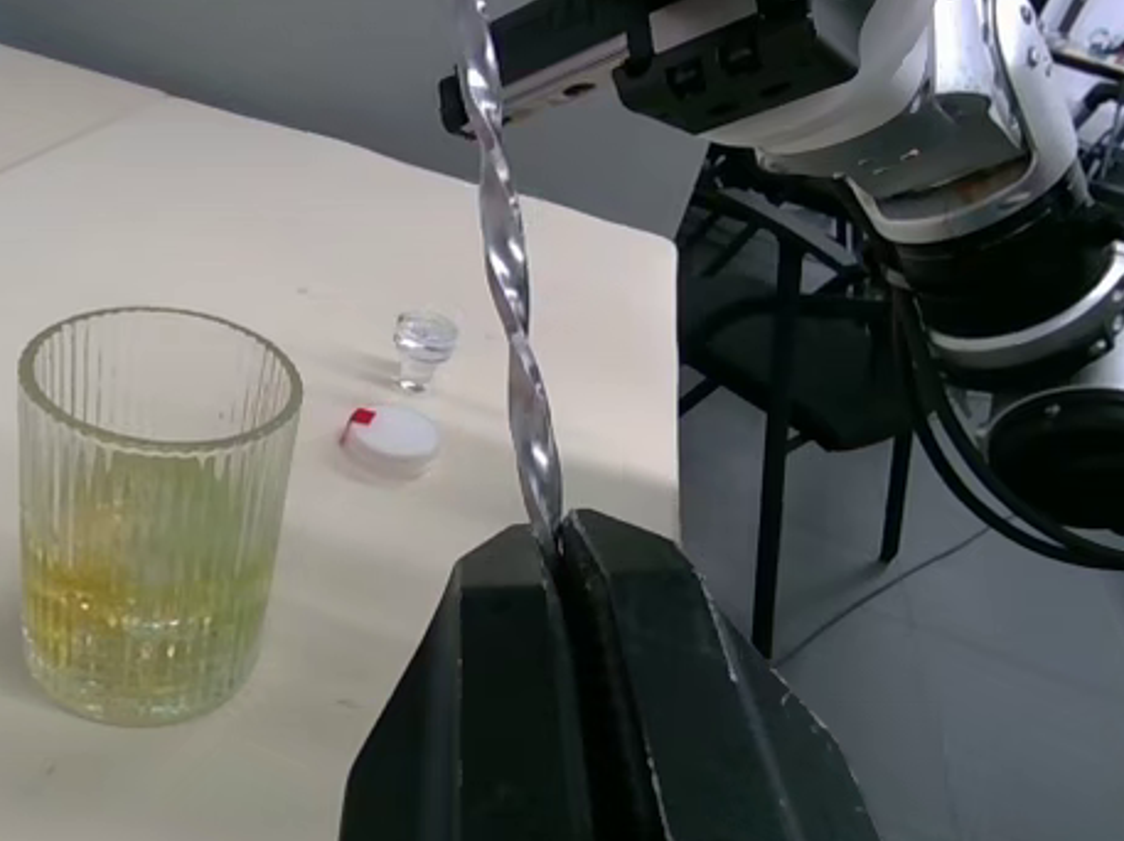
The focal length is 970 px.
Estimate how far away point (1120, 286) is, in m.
0.293
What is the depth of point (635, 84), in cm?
17.7
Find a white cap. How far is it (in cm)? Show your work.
Position in the image: (392, 438)
Opposite edges: (348, 421), (433, 458)
Apparent size = √((433 - 348)² + (458 - 421)²) = 93 px
Actual size ≈ 4.1 cm
Depth = focal length × actual size / apparent size = 970 × 4.1 / 93 = 42.8 cm
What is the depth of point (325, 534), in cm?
35.7
